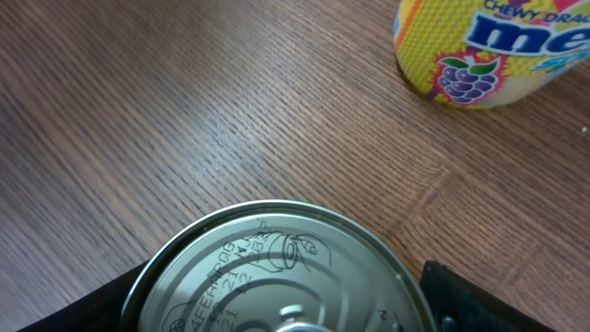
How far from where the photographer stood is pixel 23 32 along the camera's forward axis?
130mm

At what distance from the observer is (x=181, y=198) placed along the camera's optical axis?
0.359 ft

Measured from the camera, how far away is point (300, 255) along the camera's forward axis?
0.076m

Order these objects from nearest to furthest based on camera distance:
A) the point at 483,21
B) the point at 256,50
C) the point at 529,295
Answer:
the point at 483,21 < the point at 529,295 < the point at 256,50

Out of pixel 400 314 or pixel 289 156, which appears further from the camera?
pixel 289 156

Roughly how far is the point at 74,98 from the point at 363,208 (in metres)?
0.123

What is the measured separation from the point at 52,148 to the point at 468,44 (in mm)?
148

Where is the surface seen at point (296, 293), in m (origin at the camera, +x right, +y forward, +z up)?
(0.001, 0.075, -0.032)

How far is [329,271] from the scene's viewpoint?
0.075 meters

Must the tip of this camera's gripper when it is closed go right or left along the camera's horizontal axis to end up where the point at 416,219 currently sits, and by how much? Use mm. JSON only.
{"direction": "right", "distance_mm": 43}

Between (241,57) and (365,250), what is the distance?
0.088 meters

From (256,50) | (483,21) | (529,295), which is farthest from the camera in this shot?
(256,50)

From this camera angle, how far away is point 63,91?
122 millimetres

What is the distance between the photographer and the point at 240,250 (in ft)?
0.252

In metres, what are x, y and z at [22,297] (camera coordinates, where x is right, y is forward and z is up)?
(-0.095, 0.104, -0.047)

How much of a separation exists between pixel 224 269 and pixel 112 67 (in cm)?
10.0

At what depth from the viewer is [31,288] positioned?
0.344 ft

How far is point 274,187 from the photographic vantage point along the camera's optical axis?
4.27 inches

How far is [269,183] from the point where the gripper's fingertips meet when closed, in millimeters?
32

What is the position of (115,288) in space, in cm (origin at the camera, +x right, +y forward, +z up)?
(-4.3, 7.2, -3.0)

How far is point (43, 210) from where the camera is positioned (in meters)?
0.111

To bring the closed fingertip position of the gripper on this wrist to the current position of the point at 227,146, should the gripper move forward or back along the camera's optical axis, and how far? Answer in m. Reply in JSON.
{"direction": "forward", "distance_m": 0.018}

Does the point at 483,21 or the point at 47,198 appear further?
the point at 47,198

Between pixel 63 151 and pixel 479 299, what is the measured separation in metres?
0.146

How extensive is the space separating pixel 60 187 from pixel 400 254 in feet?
0.418

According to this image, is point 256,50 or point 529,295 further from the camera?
point 256,50

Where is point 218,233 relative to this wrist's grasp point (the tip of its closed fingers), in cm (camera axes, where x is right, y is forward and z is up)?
(-1.9, -1.7, 1.7)
